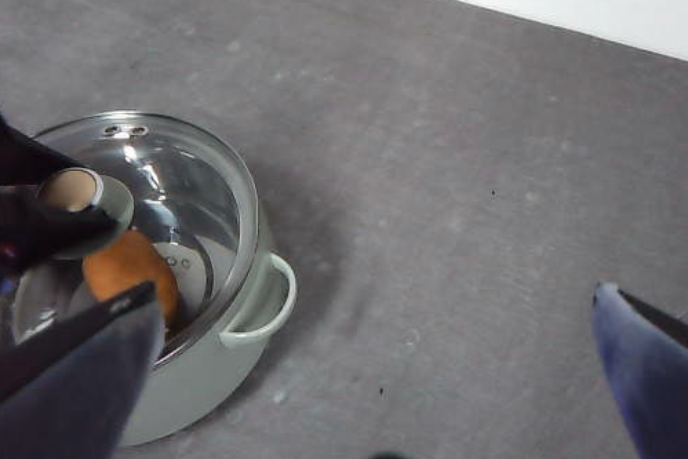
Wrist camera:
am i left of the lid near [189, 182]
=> no
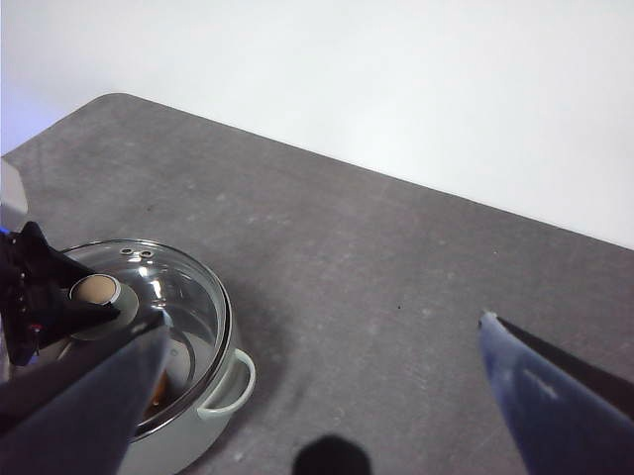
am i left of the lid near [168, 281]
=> no
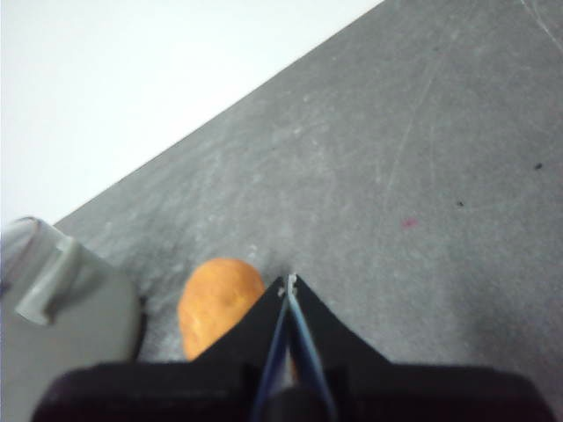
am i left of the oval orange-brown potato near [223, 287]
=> no
